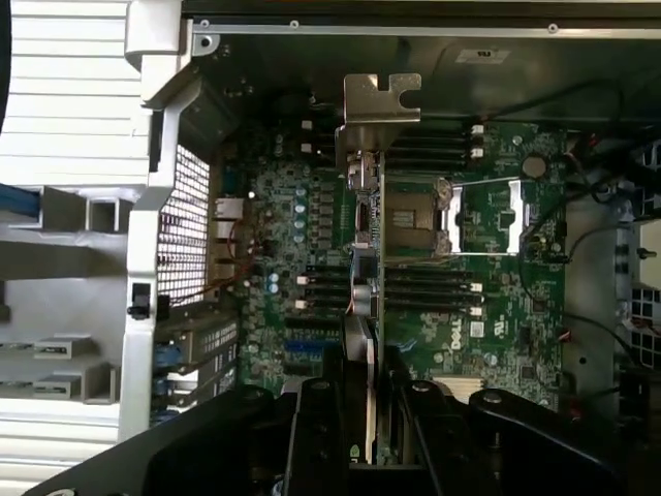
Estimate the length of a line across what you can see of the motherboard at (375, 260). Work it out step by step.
Real span ~ 27.7 cm
Opposite edges: (246, 257), (563, 266)
Span in pixels = sqrt((563 - 246)**2 + (266 - 257)**2) = 317 px
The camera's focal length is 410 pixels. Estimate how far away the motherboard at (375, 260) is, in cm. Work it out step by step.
Depth = focal length * real span / span in pixels = 410 * 27.7 / 317 = 35.8 cm
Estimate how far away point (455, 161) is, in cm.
35.4
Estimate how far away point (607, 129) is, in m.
0.349
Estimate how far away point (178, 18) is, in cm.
22.1
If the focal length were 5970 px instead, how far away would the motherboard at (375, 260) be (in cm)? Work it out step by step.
Depth = focal length * real span / span in pixels = 5970 * 27.7 / 317 = 521.7 cm
